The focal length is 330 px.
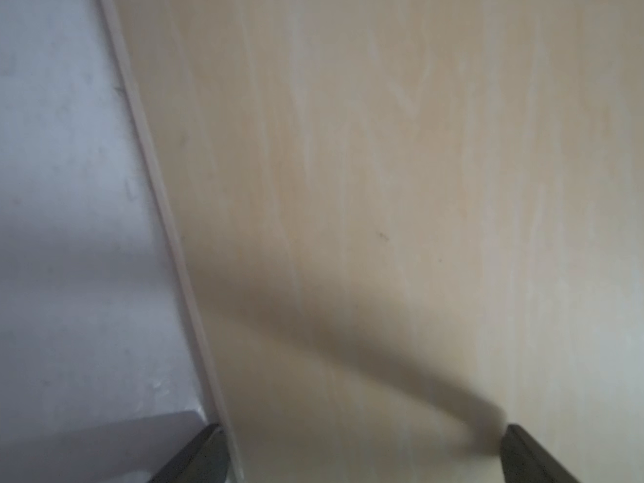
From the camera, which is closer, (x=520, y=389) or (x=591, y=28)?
(x=591, y=28)

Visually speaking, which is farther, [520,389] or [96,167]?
[520,389]

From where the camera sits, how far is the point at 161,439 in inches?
3.51

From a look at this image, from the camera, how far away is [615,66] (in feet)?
0.25

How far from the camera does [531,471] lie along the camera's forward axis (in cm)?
7.1

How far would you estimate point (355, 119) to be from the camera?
0.262 ft

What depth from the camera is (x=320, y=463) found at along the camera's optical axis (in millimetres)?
107

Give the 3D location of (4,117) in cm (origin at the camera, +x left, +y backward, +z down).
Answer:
(6.4, -6.9, -2.4)

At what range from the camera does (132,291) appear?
8.5 cm

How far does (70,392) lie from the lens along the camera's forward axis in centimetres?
7.5

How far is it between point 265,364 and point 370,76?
82mm

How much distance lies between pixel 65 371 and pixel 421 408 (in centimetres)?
9.8

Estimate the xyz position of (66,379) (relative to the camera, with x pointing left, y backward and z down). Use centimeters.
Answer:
(5.6, -7.5, 2.8)

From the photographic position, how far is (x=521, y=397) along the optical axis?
0.10 metres

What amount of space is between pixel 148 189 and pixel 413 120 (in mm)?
70

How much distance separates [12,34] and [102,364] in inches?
2.71

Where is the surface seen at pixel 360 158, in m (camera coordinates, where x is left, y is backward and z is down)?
(-0.010, -0.082, -0.020)

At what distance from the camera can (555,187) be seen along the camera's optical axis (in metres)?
0.08

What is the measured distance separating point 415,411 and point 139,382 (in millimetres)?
82

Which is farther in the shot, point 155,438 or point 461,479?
point 461,479

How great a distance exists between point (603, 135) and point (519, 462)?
79 mm
